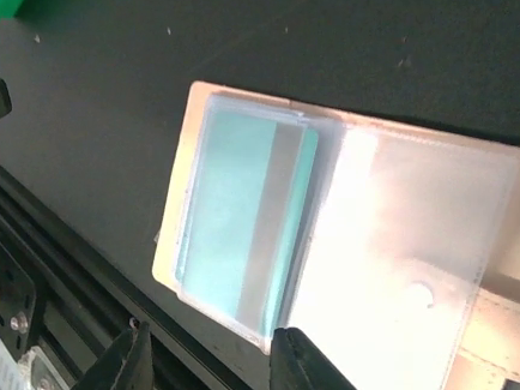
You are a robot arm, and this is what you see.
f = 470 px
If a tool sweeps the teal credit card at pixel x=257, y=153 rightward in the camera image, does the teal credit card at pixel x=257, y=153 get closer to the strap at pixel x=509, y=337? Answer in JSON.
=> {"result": "yes"}
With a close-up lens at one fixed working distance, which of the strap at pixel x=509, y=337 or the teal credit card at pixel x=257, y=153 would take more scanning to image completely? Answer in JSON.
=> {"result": "the teal credit card"}
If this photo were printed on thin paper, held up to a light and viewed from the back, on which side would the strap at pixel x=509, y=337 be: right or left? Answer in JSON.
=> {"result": "left"}
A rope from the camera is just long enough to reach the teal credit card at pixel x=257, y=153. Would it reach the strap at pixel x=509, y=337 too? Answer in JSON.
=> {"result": "yes"}
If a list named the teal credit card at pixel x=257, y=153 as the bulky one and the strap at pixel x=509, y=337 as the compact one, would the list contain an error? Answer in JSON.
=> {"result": "no"}
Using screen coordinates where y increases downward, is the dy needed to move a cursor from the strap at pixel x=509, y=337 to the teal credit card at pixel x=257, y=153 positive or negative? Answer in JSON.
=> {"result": "negative"}
